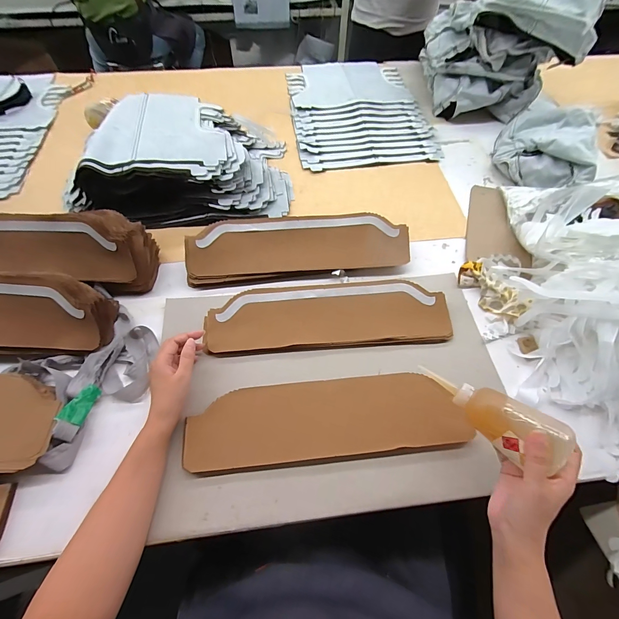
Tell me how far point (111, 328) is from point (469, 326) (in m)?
0.608

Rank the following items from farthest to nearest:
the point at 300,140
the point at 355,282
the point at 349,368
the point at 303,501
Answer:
1. the point at 300,140
2. the point at 355,282
3. the point at 349,368
4. the point at 303,501

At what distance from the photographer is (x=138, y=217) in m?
0.601

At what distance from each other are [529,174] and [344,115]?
0.494 meters

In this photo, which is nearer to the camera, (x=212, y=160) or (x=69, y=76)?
(x=212, y=160)

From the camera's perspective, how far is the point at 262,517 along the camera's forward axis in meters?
0.387

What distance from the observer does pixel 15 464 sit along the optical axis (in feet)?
1.252

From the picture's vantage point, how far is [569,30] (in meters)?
0.646

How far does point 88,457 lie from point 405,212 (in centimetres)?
72.1

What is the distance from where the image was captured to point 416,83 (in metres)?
0.924

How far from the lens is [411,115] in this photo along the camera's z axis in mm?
831

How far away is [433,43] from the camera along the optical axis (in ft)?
2.727

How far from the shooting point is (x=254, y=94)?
0.929 meters

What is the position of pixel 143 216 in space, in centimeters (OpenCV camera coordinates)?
(-33.4, -18.7, 60.0)

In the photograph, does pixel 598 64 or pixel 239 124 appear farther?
pixel 598 64

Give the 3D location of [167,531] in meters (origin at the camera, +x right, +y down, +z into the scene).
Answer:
(-0.177, 0.277, 0.371)

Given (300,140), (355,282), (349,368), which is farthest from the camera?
(300,140)

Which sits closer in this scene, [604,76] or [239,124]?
[239,124]

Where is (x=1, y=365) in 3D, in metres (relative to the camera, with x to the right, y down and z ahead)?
(-0.475, 0.086, 0.460)

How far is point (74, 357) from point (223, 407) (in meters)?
0.261

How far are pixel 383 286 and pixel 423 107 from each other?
2.175 feet

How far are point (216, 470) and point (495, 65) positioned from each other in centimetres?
108.2

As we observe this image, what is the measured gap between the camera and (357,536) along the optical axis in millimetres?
478
